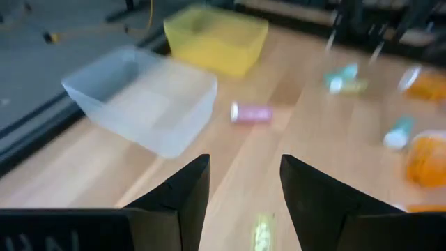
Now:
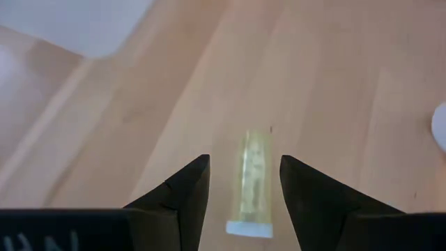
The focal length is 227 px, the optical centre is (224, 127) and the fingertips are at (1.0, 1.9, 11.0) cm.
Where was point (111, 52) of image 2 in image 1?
[176, 156]
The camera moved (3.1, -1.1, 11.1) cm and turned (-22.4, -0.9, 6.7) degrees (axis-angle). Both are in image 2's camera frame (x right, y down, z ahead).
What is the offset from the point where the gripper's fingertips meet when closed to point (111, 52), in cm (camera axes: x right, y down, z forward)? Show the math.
Match in image 1: (176, 156)
Lens distortion: small
Corrected for the turn = (176, 156) rotated by (22.4, 0.9, -6.7) degrees = (177, 71)
Parallax in x = 177 - 111 = 66 px
Pixels from centre = 177 - 224 = -47 px
Depth = (focal length * move right - pixels from centre * move ahead) / parallax = (227 * 3.1 - (-47) * 11.1) / 66 = (703.7 - (-521.7)) / 66 = 1225.4 / 66 = 18.6 cm
Right of the camera ~ -9.4 cm
Down from the camera ~ -6.2 cm
Offset = (right, down, depth) - fingertips = (-9.4, -6.2, 18.6) - (1.0, 1.9, 11.0) = (-10.4, -8.1, 7.6) cm
Between the fingers? no
